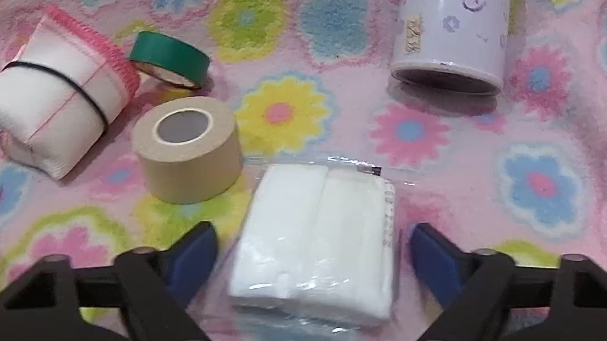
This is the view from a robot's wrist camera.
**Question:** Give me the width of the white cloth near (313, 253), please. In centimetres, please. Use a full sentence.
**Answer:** A grasp on the white cloth near (313, 253) requires a jaw opening of about 4.4 centimetres.

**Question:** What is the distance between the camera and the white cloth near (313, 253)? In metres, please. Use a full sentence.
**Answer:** The camera sees the white cloth near (313, 253) at a depth of 0.111 metres.

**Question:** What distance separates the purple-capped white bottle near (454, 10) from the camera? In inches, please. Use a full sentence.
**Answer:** The distance between the lens and the purple-capped white bottle near (454, 10) is 7.4 inches.

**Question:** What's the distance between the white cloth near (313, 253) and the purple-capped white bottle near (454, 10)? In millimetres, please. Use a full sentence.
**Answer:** The white cloth near (313, 253) and the purple-capped white bottle near (454, 10) sit about 138 millimetres from each other.

